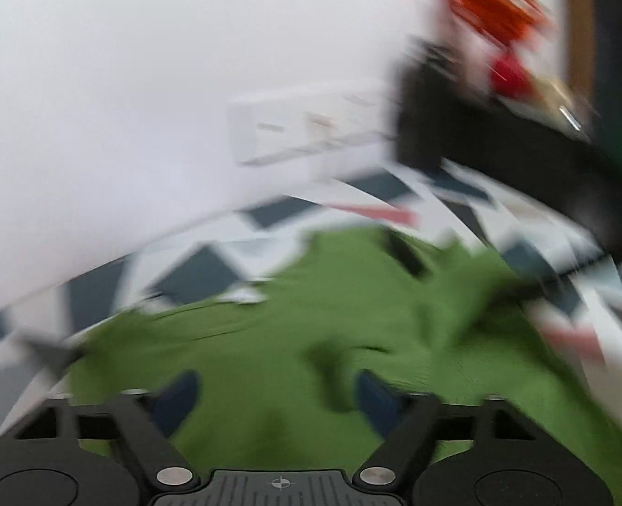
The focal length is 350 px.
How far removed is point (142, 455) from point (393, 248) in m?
0.359

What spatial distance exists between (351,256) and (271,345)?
0.482ft

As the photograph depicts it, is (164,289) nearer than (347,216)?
Yes

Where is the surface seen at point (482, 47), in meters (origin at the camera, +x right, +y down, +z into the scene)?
(0.374, -0.446, 0.575)

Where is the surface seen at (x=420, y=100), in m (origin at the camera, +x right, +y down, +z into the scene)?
(0.193, -0.266, 0.535)

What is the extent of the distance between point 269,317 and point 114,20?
0.375 metres

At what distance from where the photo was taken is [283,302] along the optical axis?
32.4cm

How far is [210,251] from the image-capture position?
413 millimetres

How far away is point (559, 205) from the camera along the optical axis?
19.59 inches

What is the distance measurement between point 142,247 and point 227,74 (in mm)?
260

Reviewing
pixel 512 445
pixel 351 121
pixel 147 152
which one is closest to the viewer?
pixel 512 445

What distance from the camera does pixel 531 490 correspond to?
46 millimetres

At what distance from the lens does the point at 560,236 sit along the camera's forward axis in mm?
430

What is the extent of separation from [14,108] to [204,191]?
283 millimetres

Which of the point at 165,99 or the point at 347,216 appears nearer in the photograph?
the point at 165,99

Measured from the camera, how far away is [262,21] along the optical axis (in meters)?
0.385

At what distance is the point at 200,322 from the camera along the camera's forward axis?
0.306 meters

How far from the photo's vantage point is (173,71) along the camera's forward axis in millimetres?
357

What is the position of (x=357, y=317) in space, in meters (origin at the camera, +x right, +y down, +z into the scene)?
(0.042, 0.057, 0.301)

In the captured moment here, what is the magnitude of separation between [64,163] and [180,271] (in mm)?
200

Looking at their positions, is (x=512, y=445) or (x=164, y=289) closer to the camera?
(x=512, y=445)

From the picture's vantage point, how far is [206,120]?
413mm

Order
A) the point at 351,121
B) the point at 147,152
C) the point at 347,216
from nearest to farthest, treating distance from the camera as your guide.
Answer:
the point at 147,152 → the point at 347,216 → the point at 351,121
